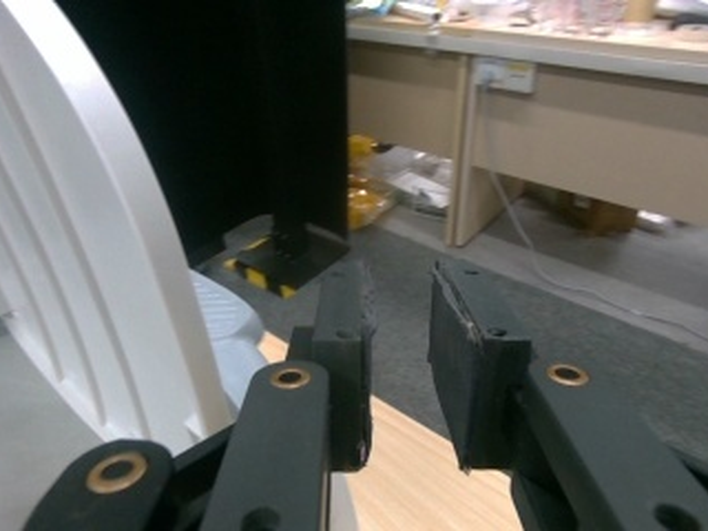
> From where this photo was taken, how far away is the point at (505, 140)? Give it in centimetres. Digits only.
141.5
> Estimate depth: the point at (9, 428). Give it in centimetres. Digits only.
21.7
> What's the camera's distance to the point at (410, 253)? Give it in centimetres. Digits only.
166.2
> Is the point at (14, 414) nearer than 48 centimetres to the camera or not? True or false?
True.
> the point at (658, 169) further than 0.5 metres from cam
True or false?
True.
